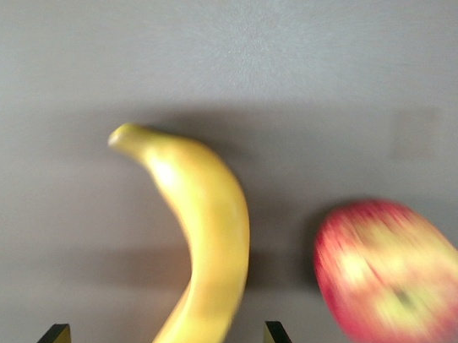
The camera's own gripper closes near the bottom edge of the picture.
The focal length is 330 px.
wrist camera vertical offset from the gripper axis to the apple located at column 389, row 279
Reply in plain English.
Approximately 0.030 m up.
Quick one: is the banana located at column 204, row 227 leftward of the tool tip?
nope
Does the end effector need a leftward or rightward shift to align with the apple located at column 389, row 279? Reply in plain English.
Right, judging by the image.
